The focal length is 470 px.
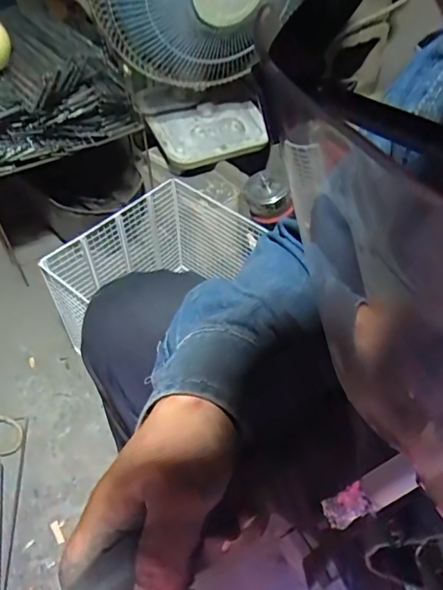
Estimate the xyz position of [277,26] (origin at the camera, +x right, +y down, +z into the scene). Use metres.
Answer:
(0.096, -0.461, 0.809)

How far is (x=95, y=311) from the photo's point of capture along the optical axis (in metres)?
0.420

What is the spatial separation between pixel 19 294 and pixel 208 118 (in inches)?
21.42

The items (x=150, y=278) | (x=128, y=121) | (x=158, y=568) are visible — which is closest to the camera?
(x=158, y=568)

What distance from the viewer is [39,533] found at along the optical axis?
72.9 cm

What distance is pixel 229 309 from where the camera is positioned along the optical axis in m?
0.332

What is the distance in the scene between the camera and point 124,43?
0.834 m

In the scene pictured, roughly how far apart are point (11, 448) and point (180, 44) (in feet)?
2.448

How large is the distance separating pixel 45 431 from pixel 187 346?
631 millimetres

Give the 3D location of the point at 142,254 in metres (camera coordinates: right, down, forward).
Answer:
(-0.162, -0.083, 0.970)

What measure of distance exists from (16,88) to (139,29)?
235 mm

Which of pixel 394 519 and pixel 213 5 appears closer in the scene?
pixel 394 519

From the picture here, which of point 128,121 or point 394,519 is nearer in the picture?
point 394,519

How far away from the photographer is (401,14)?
3.146 feet

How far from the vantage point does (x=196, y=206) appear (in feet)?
3.102

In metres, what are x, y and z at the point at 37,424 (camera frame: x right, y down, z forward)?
(-0.327, 0.231, 0.840)

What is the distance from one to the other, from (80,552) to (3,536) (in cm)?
60.1

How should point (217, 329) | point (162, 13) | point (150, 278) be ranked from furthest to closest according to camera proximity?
1. point (162, 13)
2. point (150, 278)
3. point (217, 329)

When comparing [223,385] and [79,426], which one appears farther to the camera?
[79,426]

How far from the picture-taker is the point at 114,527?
23.3cm

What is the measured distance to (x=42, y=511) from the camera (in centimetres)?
74.6

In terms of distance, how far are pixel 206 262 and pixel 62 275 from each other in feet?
1.083

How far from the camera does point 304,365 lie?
0.334 meters
